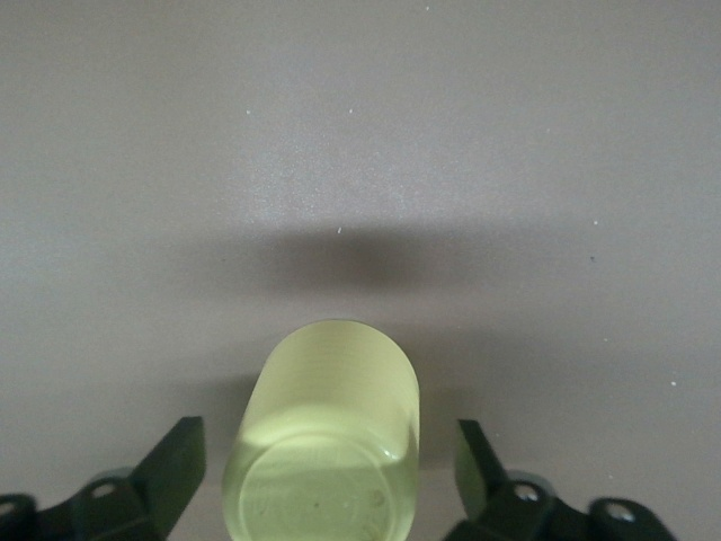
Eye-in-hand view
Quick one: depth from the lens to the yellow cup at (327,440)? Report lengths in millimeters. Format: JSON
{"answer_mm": 119}

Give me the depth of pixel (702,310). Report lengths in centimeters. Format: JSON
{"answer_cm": 19.8}

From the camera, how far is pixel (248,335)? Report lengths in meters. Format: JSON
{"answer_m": 0.204}

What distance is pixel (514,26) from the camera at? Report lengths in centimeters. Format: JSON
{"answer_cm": 19.0}

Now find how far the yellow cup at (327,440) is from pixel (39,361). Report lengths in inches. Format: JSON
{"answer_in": 6.7}

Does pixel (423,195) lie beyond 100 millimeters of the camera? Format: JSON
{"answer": true}

